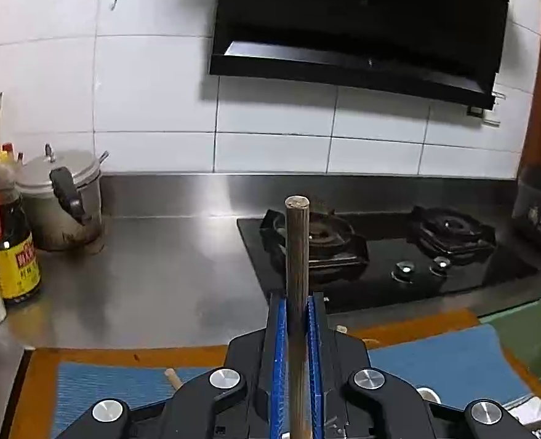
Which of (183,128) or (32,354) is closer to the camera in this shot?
(32,354)

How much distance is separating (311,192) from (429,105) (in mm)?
474

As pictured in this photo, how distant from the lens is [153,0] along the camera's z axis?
2.617 ft

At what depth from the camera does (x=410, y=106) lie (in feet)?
3.53

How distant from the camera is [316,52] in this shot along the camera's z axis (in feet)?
2.97

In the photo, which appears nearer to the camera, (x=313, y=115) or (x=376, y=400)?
(x=376, y=400)

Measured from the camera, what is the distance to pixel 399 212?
117.4 cm

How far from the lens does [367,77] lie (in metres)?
0.95

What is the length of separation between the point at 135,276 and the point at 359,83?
739 millimetres

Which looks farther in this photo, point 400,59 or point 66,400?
point 400,59

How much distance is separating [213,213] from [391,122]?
1.940 ft

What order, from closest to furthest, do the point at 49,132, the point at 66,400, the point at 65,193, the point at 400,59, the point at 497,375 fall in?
the point at 66,400, the point at 497,375, the point at 65,193, the point at 49,132, the point at 400,59

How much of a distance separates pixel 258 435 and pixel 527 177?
4.117 feet

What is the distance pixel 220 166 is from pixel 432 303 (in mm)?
643

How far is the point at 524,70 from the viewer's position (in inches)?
43.86

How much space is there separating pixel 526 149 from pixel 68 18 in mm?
1622

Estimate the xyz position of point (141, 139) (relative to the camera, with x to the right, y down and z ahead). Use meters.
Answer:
(-0.339, -0.207, 0.939)

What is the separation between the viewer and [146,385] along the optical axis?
1.460ft

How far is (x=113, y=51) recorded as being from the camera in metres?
0.83

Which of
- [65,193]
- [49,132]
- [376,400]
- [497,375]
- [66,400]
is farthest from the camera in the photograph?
[49,132]

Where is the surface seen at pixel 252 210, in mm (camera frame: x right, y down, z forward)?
(-52, -25, 1067)

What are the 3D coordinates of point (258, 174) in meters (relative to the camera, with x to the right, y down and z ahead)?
(-0.032, -0.122, 1.034)

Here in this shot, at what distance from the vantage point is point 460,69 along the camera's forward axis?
38.78 inches
